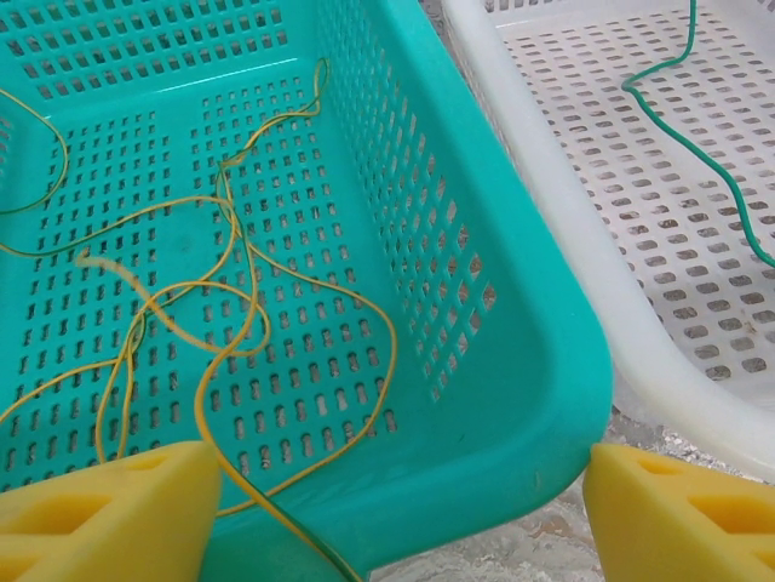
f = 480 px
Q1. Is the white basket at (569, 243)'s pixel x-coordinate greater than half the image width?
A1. Yes.

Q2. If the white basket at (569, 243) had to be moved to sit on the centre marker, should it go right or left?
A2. Left.

